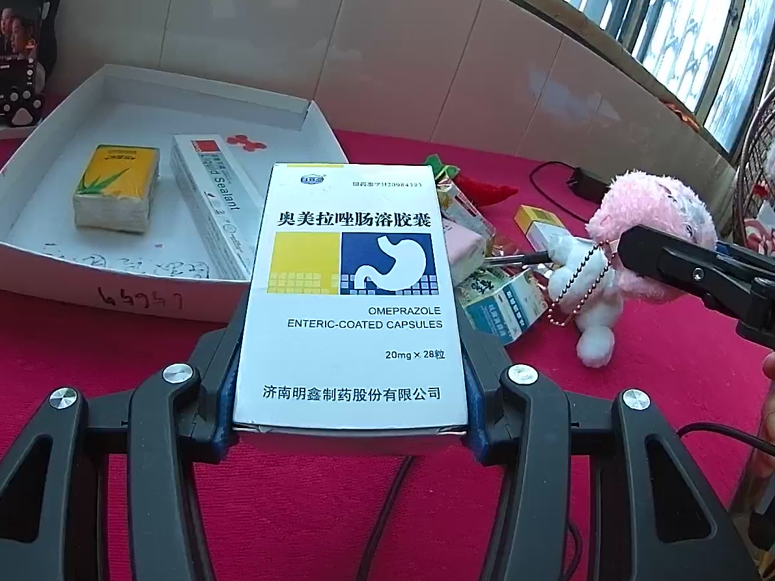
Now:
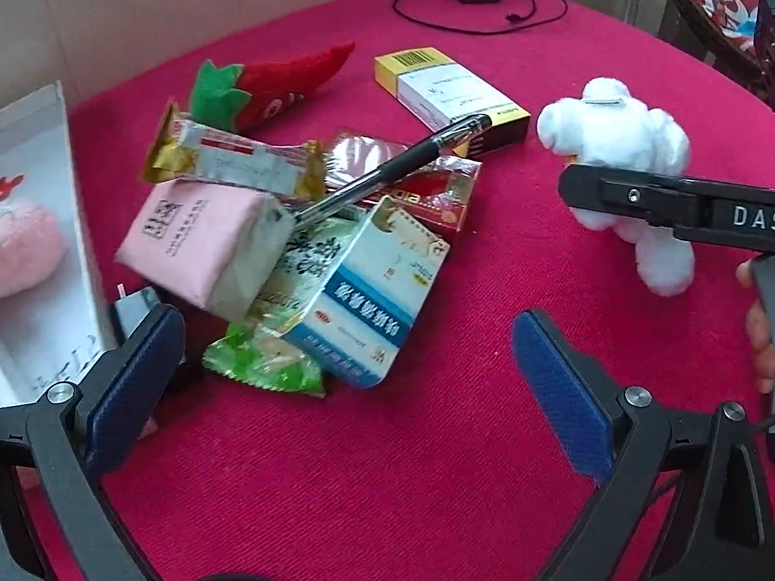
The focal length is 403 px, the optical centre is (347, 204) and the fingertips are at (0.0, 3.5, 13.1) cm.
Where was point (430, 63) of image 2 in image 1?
[552, 222]
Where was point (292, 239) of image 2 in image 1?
[475, 270]
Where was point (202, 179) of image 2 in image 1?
[447, 216]
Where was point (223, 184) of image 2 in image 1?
[457, 224]
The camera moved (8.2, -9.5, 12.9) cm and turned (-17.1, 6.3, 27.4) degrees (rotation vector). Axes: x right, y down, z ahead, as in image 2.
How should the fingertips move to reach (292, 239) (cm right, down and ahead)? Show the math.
In image 1: (475, 270)
Lens distortion: small
With the camera's turn undone = (475, 270) rotated by (17.1, -6.3, -27.4) degrees = (418, 98)
Shift in y = 98 − 239 = -141 px
Pixels from centre = 98 − 204 = -106 px
Depth = (focal length × move down − pixels from centre × move ahead) / shift = (403 × (-9.5) − (-106) × 12.9) / (-141) = (-3828.5 − (-1367.4)) / (-141) = -2461.1 / (-141) = 17.5 cm
Right of the camera = (x − centre x) × depth / focal length = (292 − 347) × 17.5 / 403 = -2.4 cm
Down from the camera = (y − centre y) × depth / focal length = (239 − 204) × 17.5 / 403 = 1.5 cm
Offset = (right, down, depth) − fingertips = (-2.4, 1.5, 17.5) − (0.0, 3.5, 13.1) = (-2.4, -2.0, 4.4) cm
Between the fingers? no
